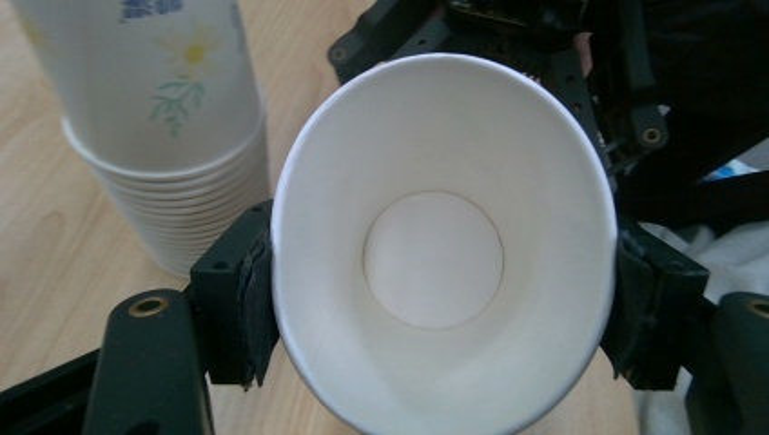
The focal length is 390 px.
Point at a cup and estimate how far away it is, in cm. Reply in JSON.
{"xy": [445, 254], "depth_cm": 11.9}
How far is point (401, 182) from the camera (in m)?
0.114
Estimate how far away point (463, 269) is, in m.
0.116
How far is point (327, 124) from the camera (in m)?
0.083
